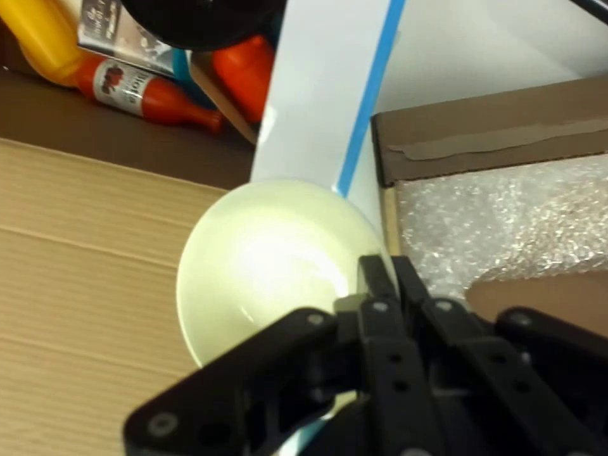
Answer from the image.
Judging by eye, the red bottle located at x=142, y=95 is 32 cm from the camera.
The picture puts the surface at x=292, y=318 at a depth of 12 cm.
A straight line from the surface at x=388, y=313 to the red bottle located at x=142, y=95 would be 26 cm long.
